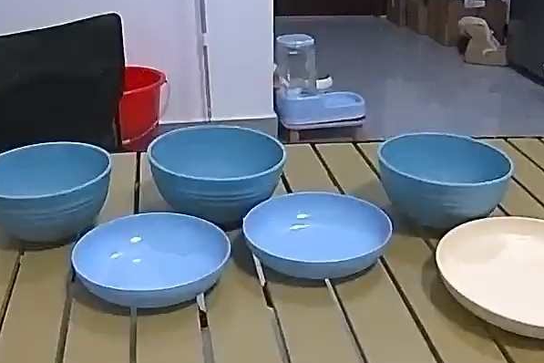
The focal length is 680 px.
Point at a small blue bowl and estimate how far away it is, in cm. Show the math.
Position in the image: (140, 261)
Opposite edges: (72, 260), (229, 260)
Apparent size = 229 - 72 = 157 px
Physical size ≈ 14.2 cm
Distance = focal length * physical size / apparent size = 680 * 14.2 / 157 = 61.5 cm
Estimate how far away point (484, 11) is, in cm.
354.9
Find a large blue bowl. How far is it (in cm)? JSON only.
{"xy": [434, 195], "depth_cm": 63.6}
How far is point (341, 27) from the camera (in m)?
3.989
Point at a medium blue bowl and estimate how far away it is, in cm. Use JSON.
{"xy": [206, 154], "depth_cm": 77.4}
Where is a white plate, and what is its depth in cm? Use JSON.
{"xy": [535, 277], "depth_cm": 59.6}
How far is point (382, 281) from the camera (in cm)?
60.8
